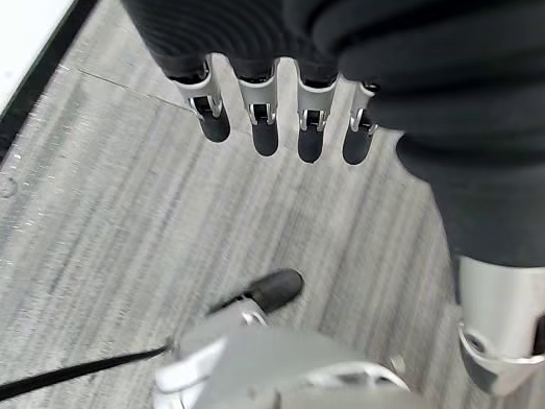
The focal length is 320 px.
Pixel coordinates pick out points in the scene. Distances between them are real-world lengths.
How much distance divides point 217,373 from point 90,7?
0.820 m

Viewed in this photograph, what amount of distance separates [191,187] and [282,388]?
21.12 inches

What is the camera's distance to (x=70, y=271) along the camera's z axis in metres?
0.593

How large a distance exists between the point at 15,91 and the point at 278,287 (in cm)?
60.1

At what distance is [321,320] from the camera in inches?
22.72

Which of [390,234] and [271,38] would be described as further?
[390,234]

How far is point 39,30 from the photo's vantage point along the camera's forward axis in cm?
65.6

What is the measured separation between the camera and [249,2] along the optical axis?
0.069 metres

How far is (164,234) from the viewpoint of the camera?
61.8 centimetres

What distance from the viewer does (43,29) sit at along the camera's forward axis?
0.664 metres

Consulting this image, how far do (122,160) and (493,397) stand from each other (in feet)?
2.674

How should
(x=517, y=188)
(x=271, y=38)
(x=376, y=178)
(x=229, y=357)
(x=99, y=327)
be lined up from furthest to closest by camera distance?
(x=376, y=178) > (x=99, y=327) > (x=229, y=357) > (x=271, y=38) > (x=517, y=188)

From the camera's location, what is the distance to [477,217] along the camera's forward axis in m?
0.058

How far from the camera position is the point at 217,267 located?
602 mm

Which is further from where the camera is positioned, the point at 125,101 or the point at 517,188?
the point at 125,101

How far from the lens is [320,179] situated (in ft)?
2.151

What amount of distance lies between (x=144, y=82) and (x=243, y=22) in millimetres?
708

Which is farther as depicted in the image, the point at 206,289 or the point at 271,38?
the point at 206,289

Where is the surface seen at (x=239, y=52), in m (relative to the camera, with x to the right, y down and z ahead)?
(-0.008, -0.037, 0.085)

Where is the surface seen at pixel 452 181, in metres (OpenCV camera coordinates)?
(0.032, -0.004, 0.057)

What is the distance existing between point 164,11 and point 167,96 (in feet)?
2.205

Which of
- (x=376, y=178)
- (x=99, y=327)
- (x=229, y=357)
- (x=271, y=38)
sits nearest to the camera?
(x=271, y=38)

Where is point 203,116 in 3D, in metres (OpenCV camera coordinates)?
(-0.031, -0.039, 0.154)
